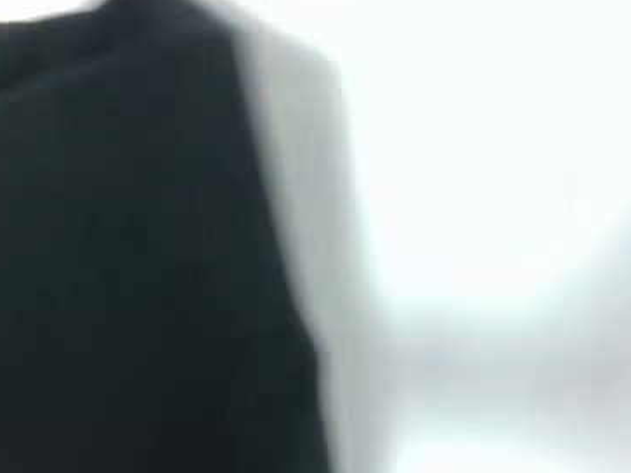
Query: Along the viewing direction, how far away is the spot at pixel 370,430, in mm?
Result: about 309 mm
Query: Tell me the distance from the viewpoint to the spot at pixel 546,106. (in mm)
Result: about 323 mm
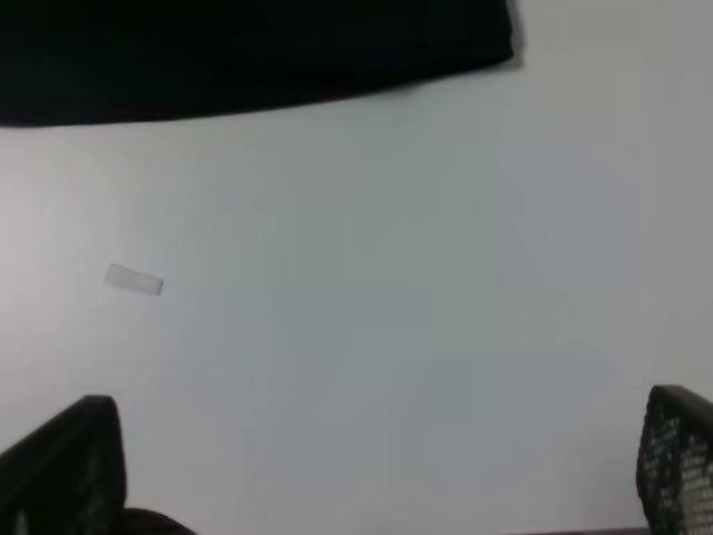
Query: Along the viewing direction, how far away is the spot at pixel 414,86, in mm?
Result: about 383 mm
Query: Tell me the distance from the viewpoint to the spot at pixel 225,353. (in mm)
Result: about 367 mm
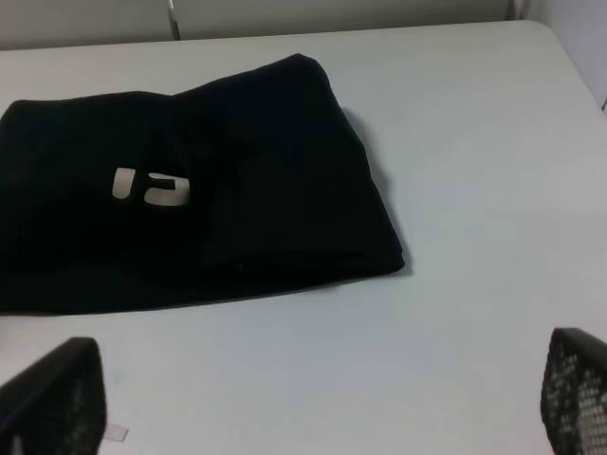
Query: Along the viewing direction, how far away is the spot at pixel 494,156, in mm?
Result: about 538 mm
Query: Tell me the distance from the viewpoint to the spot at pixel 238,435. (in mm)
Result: about 375 mm
